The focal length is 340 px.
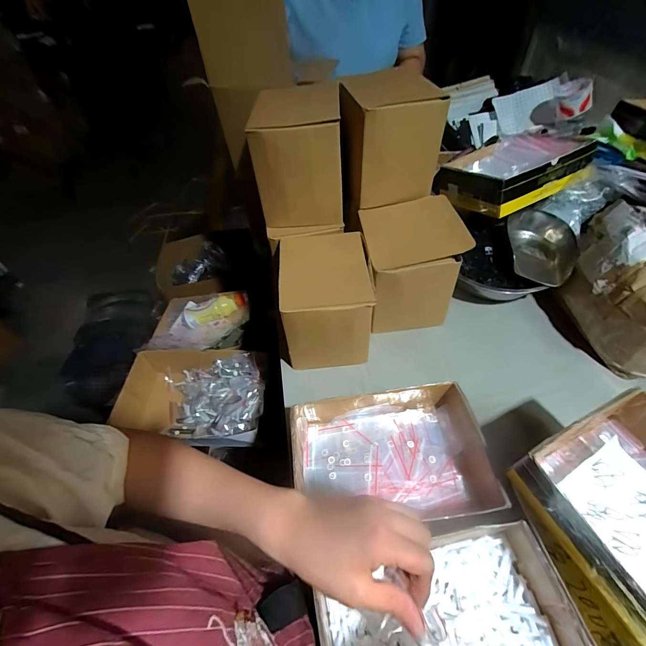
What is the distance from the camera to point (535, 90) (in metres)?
1.022

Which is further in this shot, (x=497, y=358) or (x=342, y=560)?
(x=497, y=358)

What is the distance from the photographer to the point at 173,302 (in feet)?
3.642

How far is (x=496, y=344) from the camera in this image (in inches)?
24.46

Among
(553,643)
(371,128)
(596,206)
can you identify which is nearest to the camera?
(553,643)

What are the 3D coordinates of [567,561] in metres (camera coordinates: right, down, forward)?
(0.290, 0.283, 0.399)

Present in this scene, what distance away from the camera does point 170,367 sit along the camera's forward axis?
92.8 centimetres

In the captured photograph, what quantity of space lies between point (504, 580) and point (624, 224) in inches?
20.52

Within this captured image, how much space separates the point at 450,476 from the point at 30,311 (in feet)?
7.612

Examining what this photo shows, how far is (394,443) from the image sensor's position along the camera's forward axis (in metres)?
0.496

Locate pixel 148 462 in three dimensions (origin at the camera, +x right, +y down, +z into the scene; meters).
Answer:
(-0.176, 0.140, 0.339)

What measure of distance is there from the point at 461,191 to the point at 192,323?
0.812 metres

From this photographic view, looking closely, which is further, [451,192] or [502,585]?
[451,192]

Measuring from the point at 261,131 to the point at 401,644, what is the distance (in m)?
0.644

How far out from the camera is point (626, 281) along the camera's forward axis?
501 mm

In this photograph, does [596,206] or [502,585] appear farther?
[596,206]

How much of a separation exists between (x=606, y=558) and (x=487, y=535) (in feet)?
0.416

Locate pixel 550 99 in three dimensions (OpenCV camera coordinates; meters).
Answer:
(0.668, -0.655, 0.988)

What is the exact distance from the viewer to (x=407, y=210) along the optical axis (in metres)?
0.609

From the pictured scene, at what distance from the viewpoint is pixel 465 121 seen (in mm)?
1138

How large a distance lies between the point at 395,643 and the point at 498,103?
1332mm

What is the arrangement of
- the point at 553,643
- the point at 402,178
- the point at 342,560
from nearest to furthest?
1. the point at 342,560
2. the point at 553,643
3. the point at 402,178

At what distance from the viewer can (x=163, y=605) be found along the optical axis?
203 mm
